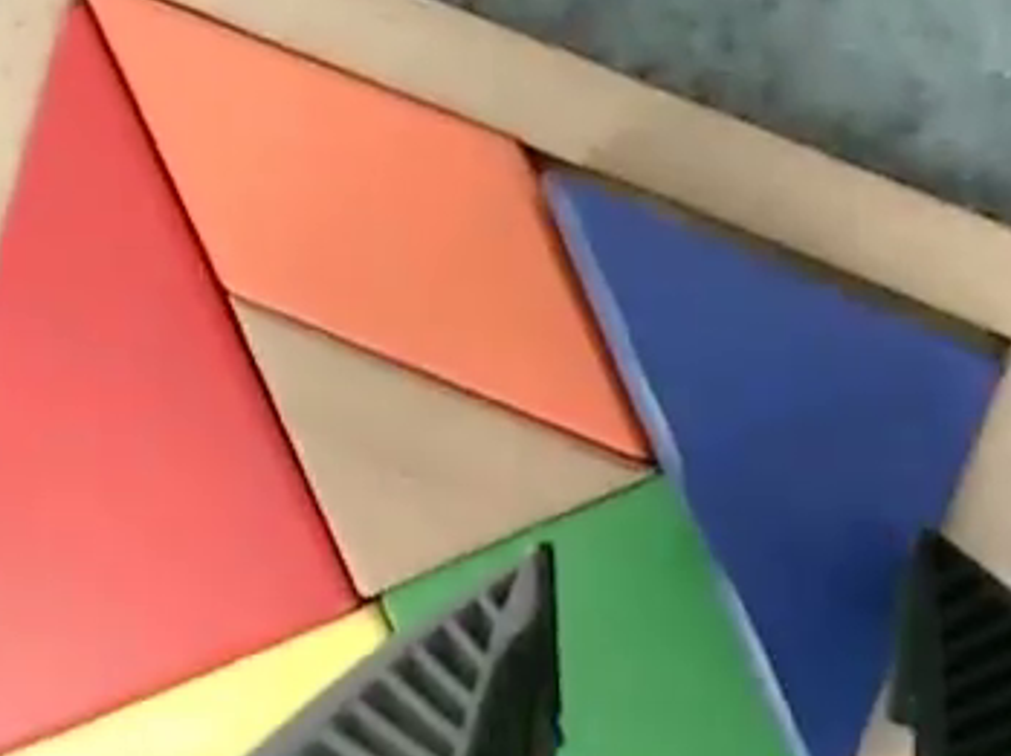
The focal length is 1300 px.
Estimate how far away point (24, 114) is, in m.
0.14
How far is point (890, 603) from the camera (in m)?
0.14
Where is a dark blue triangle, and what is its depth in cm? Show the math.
Pixel: (809, 415)
Edges: (684, 495), (991, 356)
Size in the image = sqrt((991 - 684)^2 + (495 - 356)^2) = 337 px
True size: about 3.4 cm
Depth = focal length * true size / size in the image = 1300 * 3.4 / 337 = 13.1 cm
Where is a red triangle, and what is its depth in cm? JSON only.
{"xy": [123, 537], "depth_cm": 14.5}
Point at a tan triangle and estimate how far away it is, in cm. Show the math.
Pixel: (424, 473)
Edges: (357, 586), (442, 383)
Size in the image = sqrt((442 - 357)^2 + (586 - 383)^2) = 220 px
True size: about 2.4 cm
Depth = focal length * true size / size in the image = 1300 * 2.4 / 220 = 14.2 cm
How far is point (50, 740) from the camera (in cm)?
14.8
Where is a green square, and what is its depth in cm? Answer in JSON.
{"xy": [676, 748], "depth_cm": 14.1}
